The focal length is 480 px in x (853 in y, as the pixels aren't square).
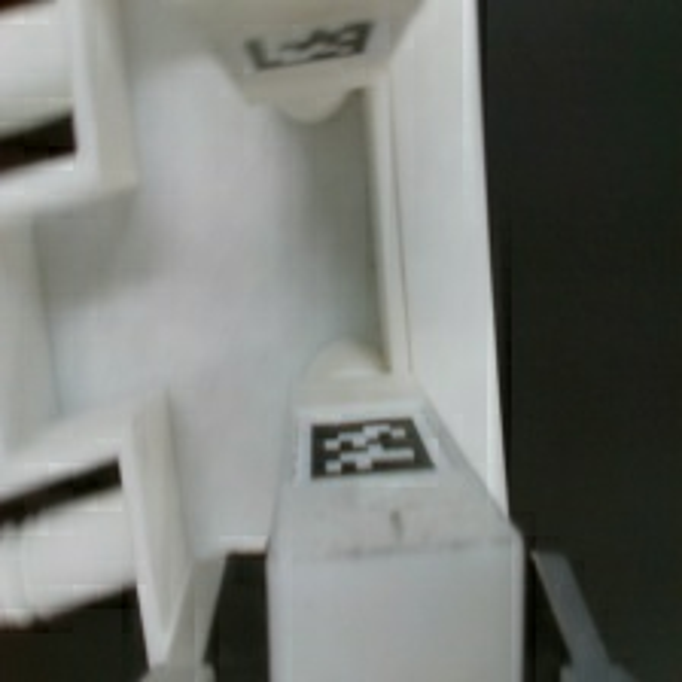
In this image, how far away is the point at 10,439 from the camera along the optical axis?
118 millimetres

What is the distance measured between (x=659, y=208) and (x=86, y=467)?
0.175 metres

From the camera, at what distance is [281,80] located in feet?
0.323

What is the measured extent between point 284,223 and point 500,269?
0.064m

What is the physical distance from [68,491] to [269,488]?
0.191 feet

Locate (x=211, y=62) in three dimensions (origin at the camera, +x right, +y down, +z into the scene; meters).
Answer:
(-0.038, -0.043, 0.135)

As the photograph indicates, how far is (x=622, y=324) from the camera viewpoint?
0.146m

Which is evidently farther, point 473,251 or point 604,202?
point 604,202

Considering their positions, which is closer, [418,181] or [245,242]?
[418,181]

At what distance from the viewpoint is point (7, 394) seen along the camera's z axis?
0.119m

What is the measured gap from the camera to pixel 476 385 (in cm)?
11.9

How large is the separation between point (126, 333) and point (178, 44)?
0.049m

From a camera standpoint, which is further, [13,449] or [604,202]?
[604,202]

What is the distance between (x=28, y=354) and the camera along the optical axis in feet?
0.423

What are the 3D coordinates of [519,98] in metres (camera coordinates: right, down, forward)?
(0.050, -0.038, 0.139)

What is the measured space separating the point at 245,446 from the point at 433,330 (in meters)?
0.062

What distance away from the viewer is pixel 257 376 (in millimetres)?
143

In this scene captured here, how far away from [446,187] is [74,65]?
3.48 inches

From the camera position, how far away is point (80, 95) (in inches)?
4.41

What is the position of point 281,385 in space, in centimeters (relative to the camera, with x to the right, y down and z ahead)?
(-1.9, 0.8, 14.4)

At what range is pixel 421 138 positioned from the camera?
114 millimetres
